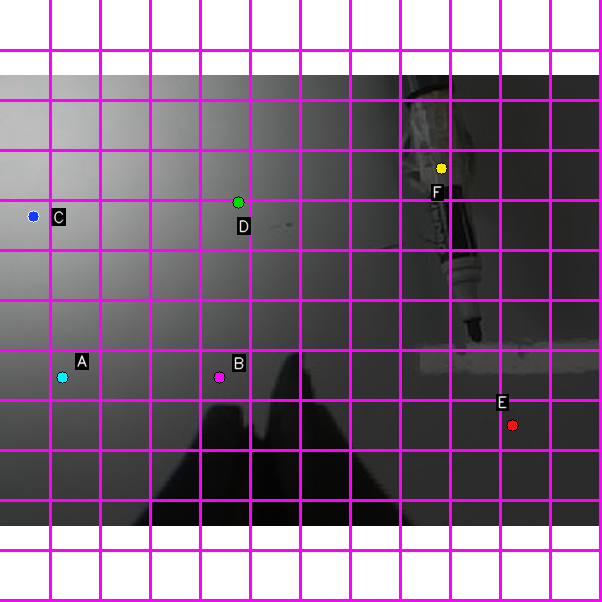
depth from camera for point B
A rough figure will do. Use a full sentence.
The distance between the lens and point B is 37 cm.
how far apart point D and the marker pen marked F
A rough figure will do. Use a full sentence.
Going straight from point D to the marker pen marked F covers 8 cm.
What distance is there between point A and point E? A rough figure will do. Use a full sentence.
The distance of point A from point E is about 18 cm.
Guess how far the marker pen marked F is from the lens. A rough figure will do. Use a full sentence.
In this image, the depth of the marker pen marked F is roughly 35 cm.
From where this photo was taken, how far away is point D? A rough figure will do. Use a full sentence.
Point D sits 38 cm from the camera.
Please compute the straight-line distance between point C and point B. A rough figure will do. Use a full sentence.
The straight-line distance between point C and point B is 10 cm.
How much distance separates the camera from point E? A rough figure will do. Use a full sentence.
Along the camera's viewing axis, point E is 36 cm out.
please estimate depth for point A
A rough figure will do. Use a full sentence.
The image puts point A at a depth of 38 cm.
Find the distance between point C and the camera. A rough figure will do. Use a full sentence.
From where the picture was taken, point C is about 39 cm away.
